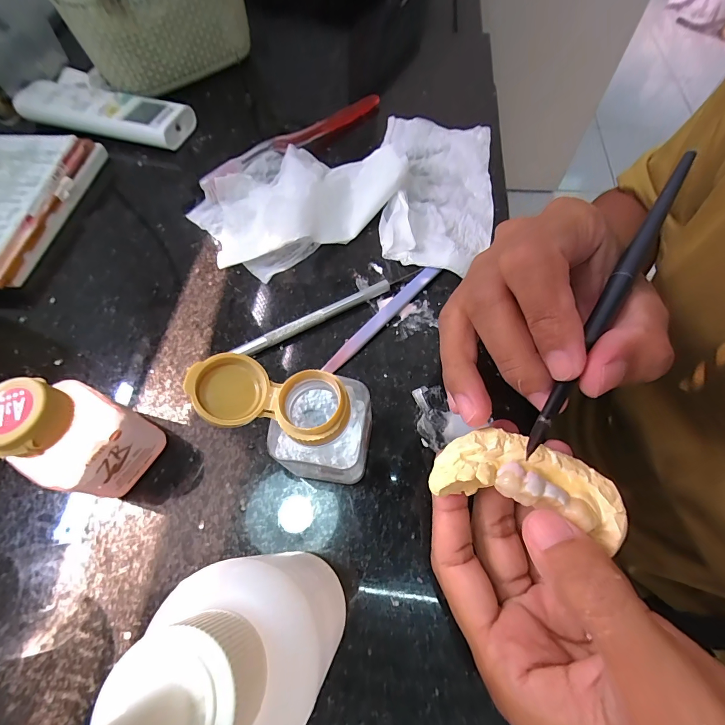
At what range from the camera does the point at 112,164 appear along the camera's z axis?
1.091ft

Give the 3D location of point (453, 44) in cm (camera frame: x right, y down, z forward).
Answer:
(20.3, -71.2, 80.2)

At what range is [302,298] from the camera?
0.807 feet

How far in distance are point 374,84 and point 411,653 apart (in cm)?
88.3

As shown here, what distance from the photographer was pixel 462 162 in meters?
0.29

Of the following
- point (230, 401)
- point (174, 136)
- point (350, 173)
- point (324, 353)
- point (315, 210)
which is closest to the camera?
point (230, 401)

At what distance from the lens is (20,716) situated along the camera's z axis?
153 millimetres

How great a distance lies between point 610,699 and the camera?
0.338 ft

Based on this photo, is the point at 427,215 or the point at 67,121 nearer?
the point at 427,215

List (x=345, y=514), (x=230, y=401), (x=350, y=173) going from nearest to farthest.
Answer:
(x=230, y=401) < (x=345, y=514) < (x=350, y=173)

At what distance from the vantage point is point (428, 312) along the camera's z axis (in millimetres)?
235

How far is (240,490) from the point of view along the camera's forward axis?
192 millimetres

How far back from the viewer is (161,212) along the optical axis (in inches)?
11.53

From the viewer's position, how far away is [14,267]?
0.851 ft

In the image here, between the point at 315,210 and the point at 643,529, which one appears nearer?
the point at 315,210

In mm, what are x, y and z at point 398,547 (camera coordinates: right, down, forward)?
(18, 90, 175)

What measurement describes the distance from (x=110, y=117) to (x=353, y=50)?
0.46 metres

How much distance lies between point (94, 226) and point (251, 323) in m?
0.17

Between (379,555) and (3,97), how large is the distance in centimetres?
57.7

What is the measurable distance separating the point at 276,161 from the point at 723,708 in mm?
380

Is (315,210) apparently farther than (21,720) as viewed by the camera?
Yes

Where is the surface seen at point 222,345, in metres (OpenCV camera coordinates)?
(-0.091, -0.011, 0.233)

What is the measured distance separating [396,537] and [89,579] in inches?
5.96
